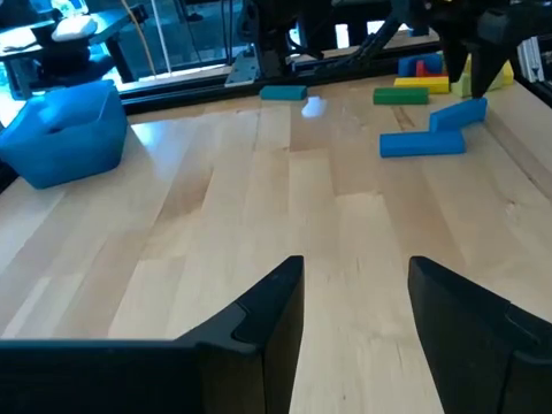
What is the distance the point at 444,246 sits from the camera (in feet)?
0.955

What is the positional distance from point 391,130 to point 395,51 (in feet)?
0.766

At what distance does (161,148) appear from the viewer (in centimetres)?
53.1

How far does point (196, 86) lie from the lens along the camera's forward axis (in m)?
0.666

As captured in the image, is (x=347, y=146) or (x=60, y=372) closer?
(x=60, y=372)

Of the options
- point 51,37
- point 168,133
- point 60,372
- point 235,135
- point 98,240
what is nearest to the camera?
point 60,372

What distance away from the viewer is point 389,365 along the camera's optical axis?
22.7 cm

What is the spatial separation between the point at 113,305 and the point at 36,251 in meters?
0.142

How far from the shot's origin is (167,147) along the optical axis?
0.531 m

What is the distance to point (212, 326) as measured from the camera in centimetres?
6.6

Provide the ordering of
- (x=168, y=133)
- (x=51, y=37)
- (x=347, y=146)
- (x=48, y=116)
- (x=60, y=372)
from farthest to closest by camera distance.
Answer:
(x=51, y=37) → (x=48, y=116) → (x=168, y=133) → (x=347, y=146) → (x=60, y=372)

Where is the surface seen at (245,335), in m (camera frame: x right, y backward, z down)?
(-0.005, -0.062, 0.021)

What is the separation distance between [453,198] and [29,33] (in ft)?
7.317

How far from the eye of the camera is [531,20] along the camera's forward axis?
28.5cm

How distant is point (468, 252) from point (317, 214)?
13.8 centimetres

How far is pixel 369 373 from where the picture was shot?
226mm

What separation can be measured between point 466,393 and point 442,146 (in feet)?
1.187

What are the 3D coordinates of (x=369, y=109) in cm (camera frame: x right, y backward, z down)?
(13.0, -50.4, -13.4)

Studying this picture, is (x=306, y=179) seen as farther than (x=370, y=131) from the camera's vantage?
No

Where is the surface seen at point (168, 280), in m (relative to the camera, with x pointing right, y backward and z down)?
(-0.091, -0.329, 0.063)

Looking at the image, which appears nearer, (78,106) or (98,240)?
(98,240)

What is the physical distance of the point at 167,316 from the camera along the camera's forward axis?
0.297 metres

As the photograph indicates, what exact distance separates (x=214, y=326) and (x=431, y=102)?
0.504 meters
